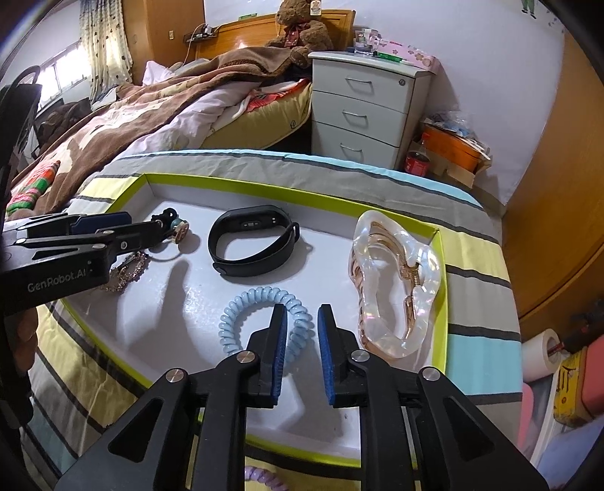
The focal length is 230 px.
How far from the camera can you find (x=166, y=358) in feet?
0.395

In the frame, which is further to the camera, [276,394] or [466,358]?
[466,358]

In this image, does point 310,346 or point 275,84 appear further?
point 275,84

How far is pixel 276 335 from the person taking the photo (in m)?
0.090

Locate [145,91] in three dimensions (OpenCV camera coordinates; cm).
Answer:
(-92.6, -96.9, 90.2)

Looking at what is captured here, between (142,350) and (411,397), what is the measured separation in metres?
0.158

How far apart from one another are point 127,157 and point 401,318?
454 mm

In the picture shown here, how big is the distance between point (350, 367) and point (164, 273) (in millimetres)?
151

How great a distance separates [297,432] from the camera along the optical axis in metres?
0.099

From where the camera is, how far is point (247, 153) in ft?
0.841

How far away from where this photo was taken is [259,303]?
0.476ft

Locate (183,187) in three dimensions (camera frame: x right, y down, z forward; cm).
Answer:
(-11.0, -6.2, 19.3)

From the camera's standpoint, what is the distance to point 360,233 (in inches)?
5.19

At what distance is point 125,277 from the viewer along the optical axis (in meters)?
0.151

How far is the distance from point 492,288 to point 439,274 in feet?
0.335

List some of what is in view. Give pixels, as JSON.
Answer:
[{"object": "tray", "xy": [439, 264]}, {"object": "purple coil tie", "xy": [262, 478]}]

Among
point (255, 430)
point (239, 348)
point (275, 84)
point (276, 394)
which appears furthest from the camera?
point (275, 84)

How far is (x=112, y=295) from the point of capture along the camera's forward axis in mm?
144
